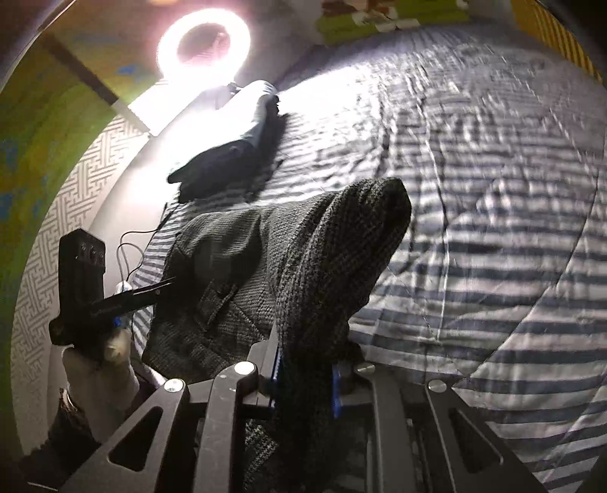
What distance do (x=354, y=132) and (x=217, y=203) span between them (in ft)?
0.991

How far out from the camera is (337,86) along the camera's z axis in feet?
1.508

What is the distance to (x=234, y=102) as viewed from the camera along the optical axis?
0.475 m

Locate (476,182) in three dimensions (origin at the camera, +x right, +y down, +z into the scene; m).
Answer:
(0.171, -0.077, 0.178)

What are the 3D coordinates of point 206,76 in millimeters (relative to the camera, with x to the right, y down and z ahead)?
(-315, -589, 529)

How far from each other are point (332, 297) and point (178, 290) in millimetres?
168

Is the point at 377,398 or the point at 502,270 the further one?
the point at 502,270

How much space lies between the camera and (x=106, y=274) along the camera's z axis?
1.730ft

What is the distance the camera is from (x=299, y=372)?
0.304 ft

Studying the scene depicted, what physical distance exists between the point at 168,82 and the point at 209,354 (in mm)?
855

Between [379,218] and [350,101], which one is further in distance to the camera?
[350,101]

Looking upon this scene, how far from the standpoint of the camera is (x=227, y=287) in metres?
0.181

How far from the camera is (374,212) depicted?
0.276 ft

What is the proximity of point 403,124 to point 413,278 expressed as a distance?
232 mm

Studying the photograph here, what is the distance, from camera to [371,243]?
8.8cm

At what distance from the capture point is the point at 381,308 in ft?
0.603

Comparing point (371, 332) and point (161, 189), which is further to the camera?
point (161, 189)
